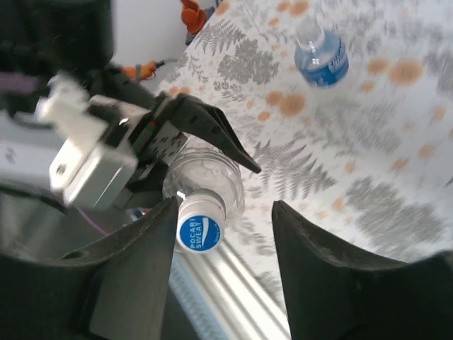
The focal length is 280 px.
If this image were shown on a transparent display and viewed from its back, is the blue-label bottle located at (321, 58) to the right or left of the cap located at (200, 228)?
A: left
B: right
A

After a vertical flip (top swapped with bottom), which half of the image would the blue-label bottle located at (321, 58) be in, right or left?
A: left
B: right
B

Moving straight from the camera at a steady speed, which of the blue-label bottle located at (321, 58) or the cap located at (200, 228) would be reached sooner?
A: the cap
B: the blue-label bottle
A

